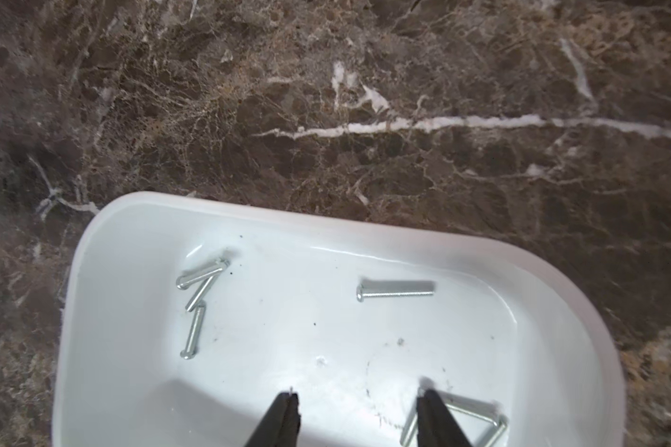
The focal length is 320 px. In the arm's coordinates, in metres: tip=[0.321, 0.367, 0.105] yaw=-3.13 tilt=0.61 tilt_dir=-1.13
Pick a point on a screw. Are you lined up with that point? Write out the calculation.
Screw: at (190, 350)
Spot straight below the gripper: (397, 340)
Error right in the picture ≈ -0.138 m
Error up in the picture ≈ -0.015 m
Picture right, in the arm's axes = (cos(yaw), sin(yaw)) = (cos(-3.13), sin(-3.13)) = (-1.000, -0.012)
Picture up, in the arm's axes = (-sin(yaw), cos(yaw)) = (0.012, -1.000)
Move = error right * picture right + error up * picture up = -0.138 * (-1.000, -0.012) + (-0.015) * (0.012, -1.000) = (0.138, 0.017) m
Goal = tip + move = (0.321, 0.367) + (0.138, 0.017) = (0.459, 0.384) m
Distance to move = sqrt(0.138^2 + 0.017^2) = 0.139 m
Lined up (within 0.02 m)? 0.139 >= 0.02, so no
